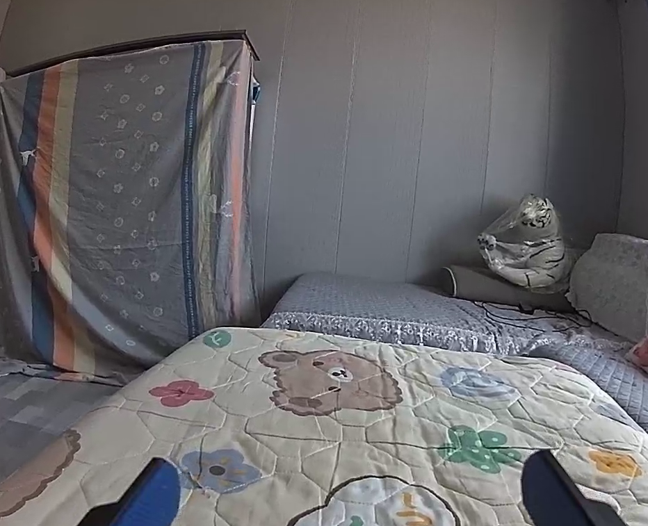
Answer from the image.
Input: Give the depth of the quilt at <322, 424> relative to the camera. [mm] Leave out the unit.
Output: 461
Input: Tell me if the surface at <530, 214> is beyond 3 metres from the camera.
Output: No.
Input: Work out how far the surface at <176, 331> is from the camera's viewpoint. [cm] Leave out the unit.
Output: 189.5
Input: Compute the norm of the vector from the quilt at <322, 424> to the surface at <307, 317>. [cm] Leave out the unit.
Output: 97.9
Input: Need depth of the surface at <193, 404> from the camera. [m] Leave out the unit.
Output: 0.486
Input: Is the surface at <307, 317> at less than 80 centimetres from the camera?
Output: No.
